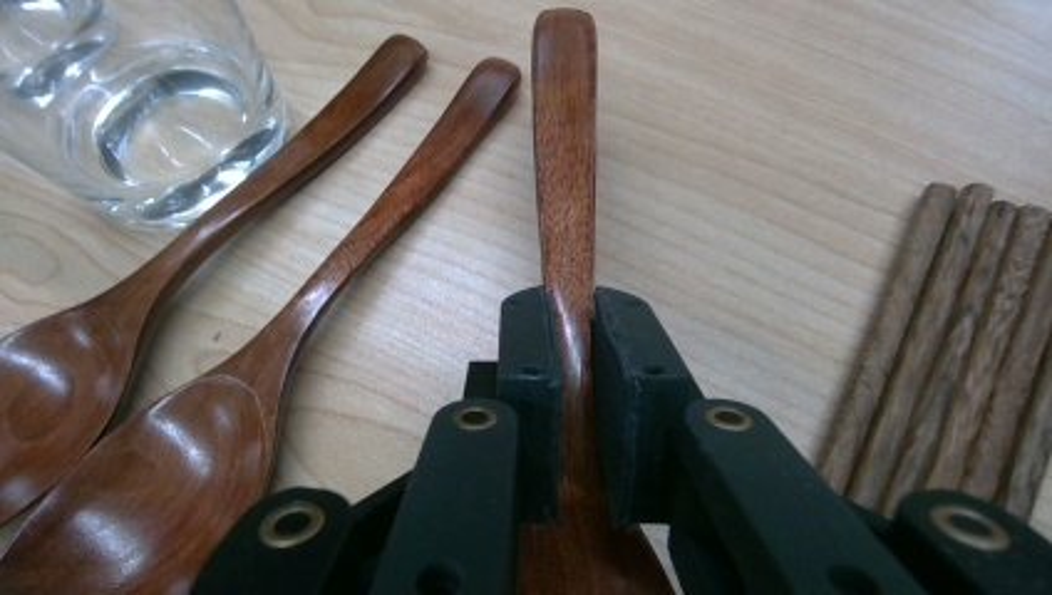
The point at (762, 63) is 0 cm above the table.
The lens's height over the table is 13 cm.
